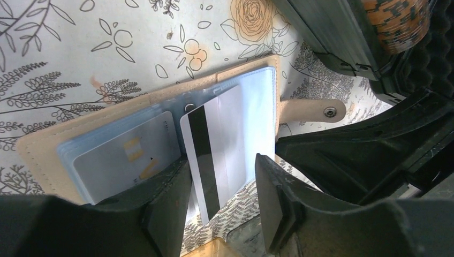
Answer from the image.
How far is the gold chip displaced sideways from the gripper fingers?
4.6 centimetres left.
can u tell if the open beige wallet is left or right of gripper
Left.
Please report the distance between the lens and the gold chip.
11.7 centimetres.
